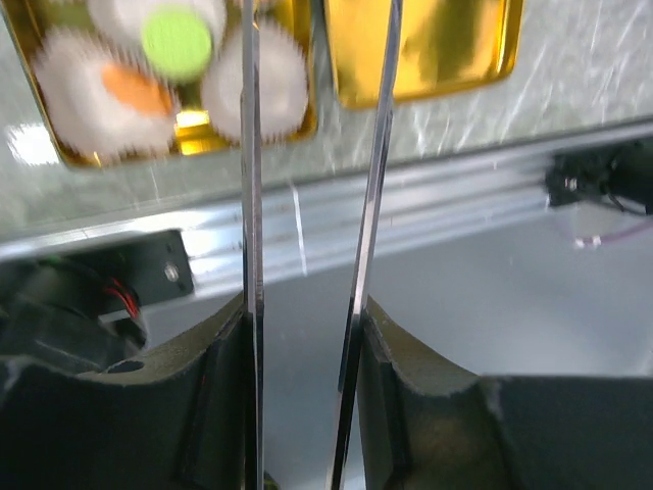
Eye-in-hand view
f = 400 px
How far off is the point at [351, 377] from whoever took this picture in inches? Answer in JSON.

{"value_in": 4.7}

distance from camera to the point at [483, 302] in inches? Answer in JSON.

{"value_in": 20.6}

How far into the scene is the point at [216, 303], counting from the camera in inches? Answer in JSON.

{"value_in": 15.4}

Tell me if the point at [264, 74] is farther away than the point at [492, 98]. Answer in JSON.

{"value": false}

How far is the point at [216, 303] located from the point at [145, 282] in inches? Answer in JSON.

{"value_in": 2.8}

